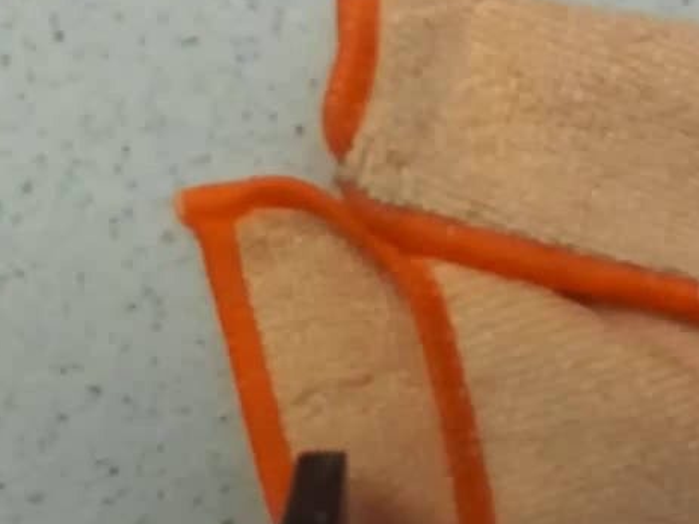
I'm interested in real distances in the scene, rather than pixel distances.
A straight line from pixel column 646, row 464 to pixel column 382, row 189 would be 5.7 centimeters long.
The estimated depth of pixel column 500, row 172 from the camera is 16.3 centimeters.
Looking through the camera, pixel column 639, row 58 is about 16.0 centimeters away.
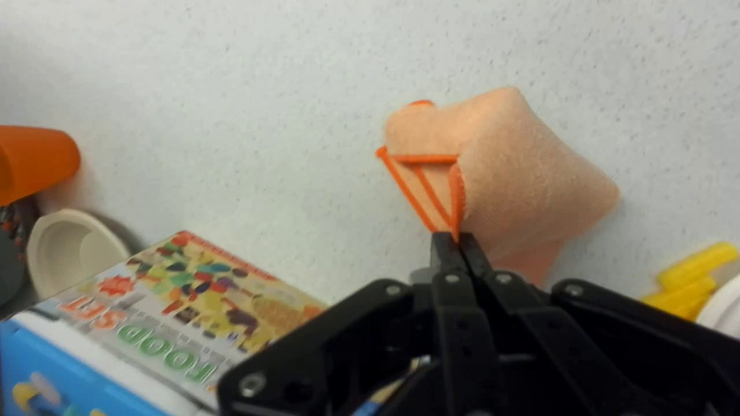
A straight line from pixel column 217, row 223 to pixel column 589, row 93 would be 35.9 centimeters long.
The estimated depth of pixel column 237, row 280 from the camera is 41.2 centimeters.
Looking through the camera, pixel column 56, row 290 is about 49.5 centimeters away.
